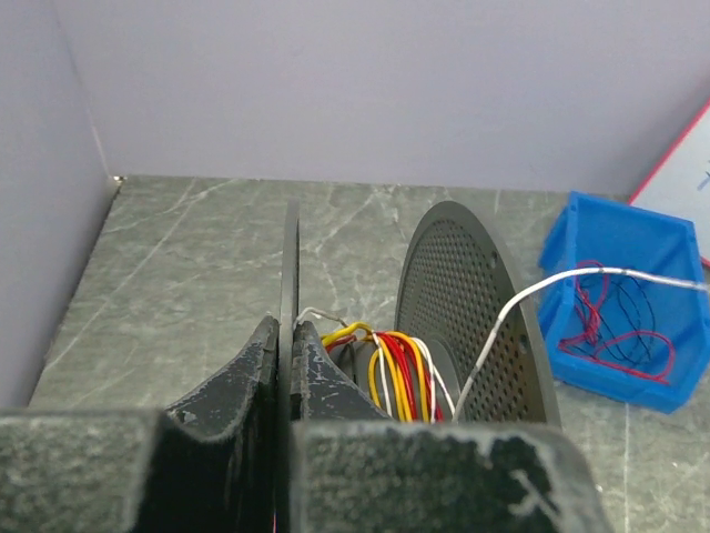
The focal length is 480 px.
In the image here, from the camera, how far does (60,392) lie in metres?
0.52

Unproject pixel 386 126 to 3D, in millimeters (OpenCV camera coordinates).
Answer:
(47, -215, 741)

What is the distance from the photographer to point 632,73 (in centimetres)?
70.5

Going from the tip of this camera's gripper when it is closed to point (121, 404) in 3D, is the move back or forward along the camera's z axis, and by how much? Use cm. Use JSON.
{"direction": "forward", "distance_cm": 36.8}

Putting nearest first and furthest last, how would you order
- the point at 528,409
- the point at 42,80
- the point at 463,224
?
the point at 528,409 → the point at 463,224 → the point at 42,80

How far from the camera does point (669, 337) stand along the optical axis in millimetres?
587

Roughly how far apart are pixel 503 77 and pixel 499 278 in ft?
2.01

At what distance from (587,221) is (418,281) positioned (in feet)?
1.73

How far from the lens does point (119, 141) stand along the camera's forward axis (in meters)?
0.73

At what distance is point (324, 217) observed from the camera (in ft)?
2.45

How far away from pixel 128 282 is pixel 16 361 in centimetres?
16.4

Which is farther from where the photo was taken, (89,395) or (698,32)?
(698,32)

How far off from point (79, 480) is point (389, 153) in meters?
0.78

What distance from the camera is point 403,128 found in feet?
2.45

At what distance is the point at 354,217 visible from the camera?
754mm

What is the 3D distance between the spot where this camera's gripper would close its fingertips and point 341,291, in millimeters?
508

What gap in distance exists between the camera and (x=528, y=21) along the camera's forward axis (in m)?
0.65

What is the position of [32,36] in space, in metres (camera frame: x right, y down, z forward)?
(-0.384, -0.275, 0.534)

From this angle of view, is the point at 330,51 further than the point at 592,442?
Yes

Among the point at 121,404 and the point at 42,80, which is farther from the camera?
the point at 42,80

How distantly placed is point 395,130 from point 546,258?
29.1cm

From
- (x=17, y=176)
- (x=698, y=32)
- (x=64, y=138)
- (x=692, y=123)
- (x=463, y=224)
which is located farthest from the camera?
(x=692, y=123)

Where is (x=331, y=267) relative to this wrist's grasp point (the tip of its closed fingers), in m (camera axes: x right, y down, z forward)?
(-0.016, -0.018, 0.534)

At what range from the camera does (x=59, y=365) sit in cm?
53.8

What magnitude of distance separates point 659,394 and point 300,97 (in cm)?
58.3

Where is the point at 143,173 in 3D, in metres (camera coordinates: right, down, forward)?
(-0.355, -0.156, 0.775)

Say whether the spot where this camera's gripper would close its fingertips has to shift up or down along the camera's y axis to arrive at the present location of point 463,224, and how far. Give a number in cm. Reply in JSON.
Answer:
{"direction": "up", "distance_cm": 3.5}
